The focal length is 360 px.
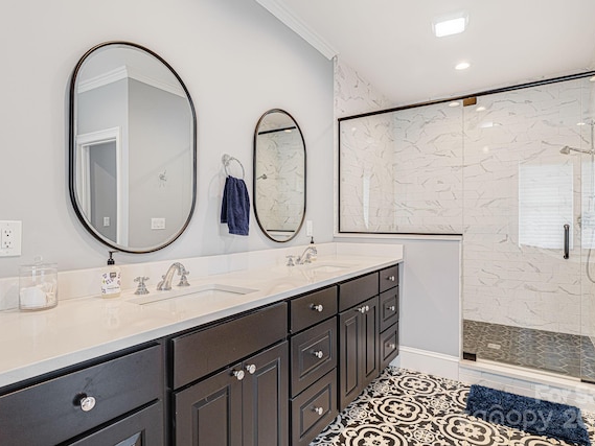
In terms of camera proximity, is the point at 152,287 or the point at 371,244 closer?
the point at 152,287

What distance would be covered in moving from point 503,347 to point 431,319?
67 centimetres

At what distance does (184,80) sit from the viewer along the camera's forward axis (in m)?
1.80

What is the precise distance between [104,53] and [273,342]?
1.33m

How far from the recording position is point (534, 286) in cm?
323

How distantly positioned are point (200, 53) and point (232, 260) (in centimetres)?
111

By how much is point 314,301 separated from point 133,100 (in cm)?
120

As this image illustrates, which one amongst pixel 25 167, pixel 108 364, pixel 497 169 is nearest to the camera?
pixel 108 364

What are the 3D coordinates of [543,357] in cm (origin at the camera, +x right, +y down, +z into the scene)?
(177, 97, 253)

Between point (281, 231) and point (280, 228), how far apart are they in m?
0.02

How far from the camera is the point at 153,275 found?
161 cm

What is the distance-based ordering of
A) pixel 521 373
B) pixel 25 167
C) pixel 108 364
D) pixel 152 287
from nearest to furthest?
pixel 108 364 → pixel 25 167 → pixel 152 287 → pixel 521 373

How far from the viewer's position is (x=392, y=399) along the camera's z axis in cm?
224

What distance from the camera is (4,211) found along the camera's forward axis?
3.93ft

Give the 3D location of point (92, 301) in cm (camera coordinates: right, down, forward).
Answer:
(-74, 28, 131)

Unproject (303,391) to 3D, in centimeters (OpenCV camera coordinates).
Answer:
(3, 74, 157)

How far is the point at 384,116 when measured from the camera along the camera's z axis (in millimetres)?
3262

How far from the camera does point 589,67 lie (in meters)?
3.22

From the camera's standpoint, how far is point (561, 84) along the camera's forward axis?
2442mm

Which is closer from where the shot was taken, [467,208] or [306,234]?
[306,234]

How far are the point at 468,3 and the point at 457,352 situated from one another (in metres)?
2.39

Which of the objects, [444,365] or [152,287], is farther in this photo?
[444,365]

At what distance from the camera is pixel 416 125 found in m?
3.32
